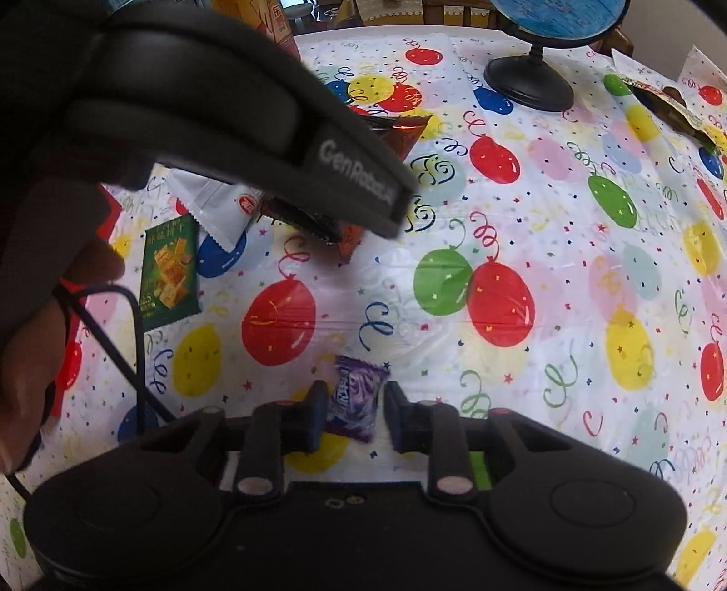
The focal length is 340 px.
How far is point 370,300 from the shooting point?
0.19 meters

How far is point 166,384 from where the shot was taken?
18.5cm

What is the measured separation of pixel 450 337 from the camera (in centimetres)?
17.5

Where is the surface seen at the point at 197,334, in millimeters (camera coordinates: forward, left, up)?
(195, 99, -16)

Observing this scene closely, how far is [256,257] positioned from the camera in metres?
0.21

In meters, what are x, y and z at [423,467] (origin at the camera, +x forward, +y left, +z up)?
(0.151, -0.032, -0.077)

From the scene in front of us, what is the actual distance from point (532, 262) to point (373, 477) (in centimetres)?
15.1

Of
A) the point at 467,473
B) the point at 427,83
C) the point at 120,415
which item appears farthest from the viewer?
the point at 427,83

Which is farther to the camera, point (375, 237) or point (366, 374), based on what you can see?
point (375, 237)

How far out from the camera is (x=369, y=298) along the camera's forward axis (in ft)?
0.62

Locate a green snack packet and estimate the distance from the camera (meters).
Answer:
(171, 272), 0.204 meters

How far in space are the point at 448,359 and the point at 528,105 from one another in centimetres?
25.0

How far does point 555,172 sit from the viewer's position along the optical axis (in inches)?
8.19

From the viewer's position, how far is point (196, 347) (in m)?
0.19

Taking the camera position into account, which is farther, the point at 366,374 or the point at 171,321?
the point at 171,321

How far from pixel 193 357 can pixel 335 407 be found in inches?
3.72

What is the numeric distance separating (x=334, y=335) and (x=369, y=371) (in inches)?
1.12

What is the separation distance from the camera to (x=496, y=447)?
7.7 cm

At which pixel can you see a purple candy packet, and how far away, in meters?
[355,400], 0.166 meters
